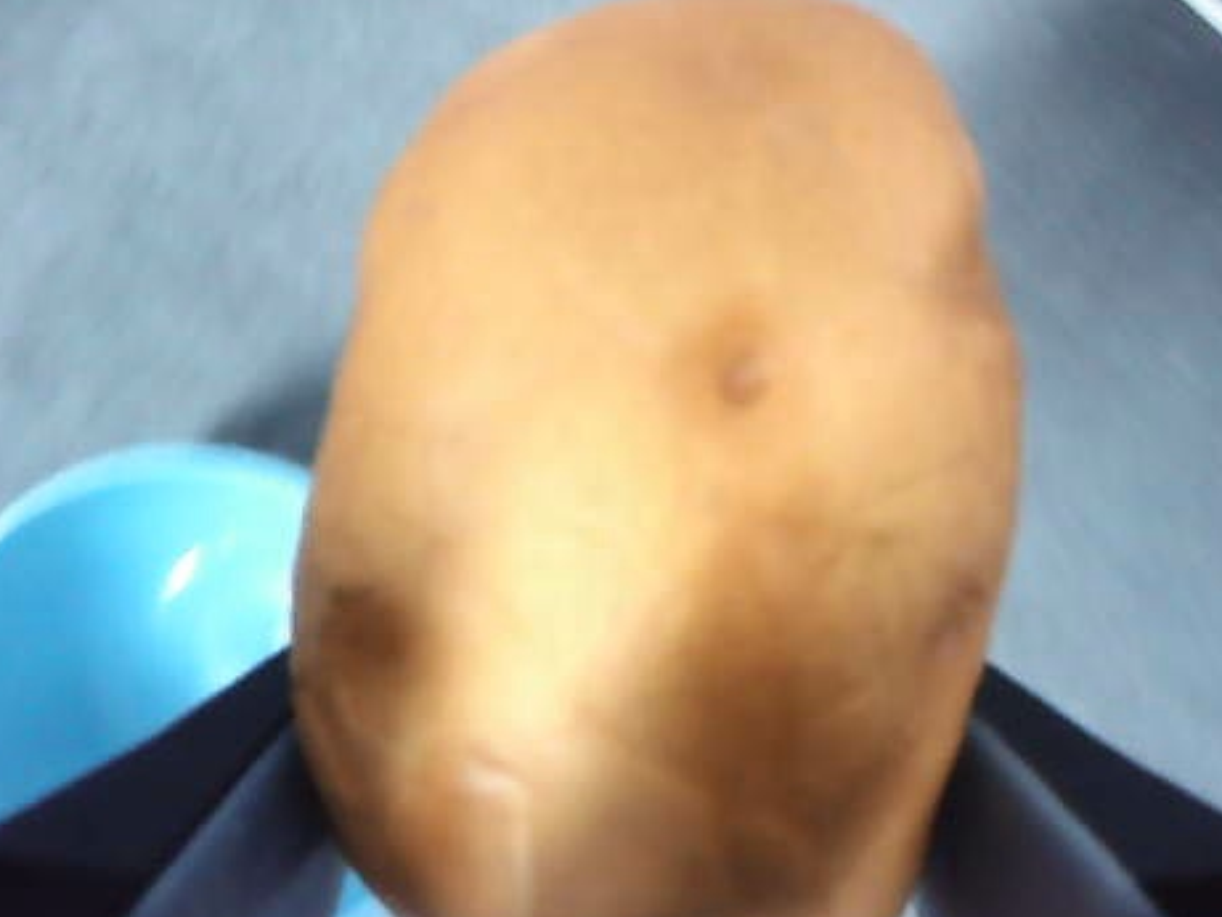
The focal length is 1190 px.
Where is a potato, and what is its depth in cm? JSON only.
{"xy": [661, 518], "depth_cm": 7.6}
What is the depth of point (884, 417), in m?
0.079
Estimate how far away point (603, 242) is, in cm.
7.9
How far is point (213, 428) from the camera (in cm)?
30.9
